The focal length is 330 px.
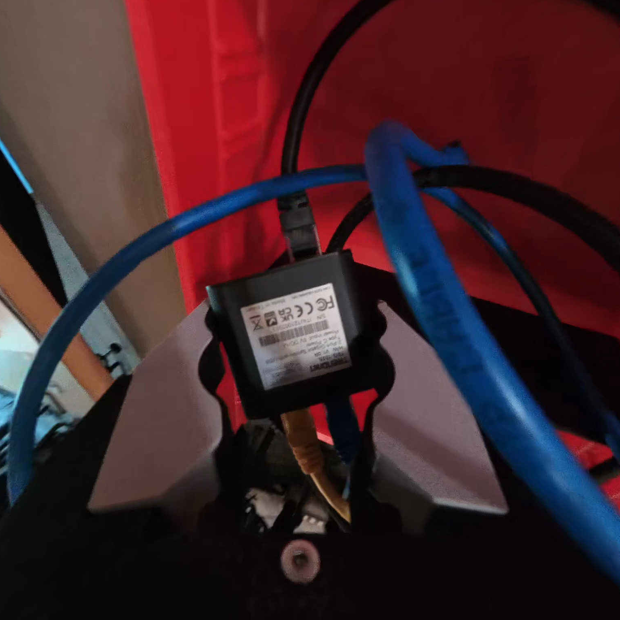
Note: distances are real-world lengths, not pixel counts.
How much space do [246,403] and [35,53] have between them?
10.57 inches

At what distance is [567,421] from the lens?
5.32 inches

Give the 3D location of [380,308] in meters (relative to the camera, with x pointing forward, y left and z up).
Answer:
(0.122, -0.025, 0.000)

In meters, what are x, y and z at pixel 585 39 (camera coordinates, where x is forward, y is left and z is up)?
(0.129, -0.098, 0.096)

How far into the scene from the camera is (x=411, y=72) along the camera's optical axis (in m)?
0.153

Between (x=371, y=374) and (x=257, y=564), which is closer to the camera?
(x=257, y=564)

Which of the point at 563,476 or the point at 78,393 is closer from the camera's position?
the point at 563,476

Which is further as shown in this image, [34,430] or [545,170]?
[545,170]

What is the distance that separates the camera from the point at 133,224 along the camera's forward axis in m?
0.274

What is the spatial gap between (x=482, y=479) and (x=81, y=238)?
0.370 metres

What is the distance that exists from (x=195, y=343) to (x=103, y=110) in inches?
8.37

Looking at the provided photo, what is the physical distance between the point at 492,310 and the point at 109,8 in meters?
0.264

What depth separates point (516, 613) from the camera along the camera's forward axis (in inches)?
1.67

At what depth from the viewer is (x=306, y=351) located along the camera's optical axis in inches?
4.43

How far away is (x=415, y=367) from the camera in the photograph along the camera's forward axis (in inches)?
3.67

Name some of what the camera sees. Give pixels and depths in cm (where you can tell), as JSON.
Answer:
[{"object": "red bin", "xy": [455, 70], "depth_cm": 14.7}, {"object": "blue cable", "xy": [455, 324]}, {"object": "black ethernet cord", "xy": [297, 227]}, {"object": "yellow cord", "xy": [303, 442]}, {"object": "small black switch", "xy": [295, 337], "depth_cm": 11.2}, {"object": "blue cord", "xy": [343, 429]}]

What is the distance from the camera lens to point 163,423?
0.072 meters

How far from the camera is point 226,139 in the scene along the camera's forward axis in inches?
5.24
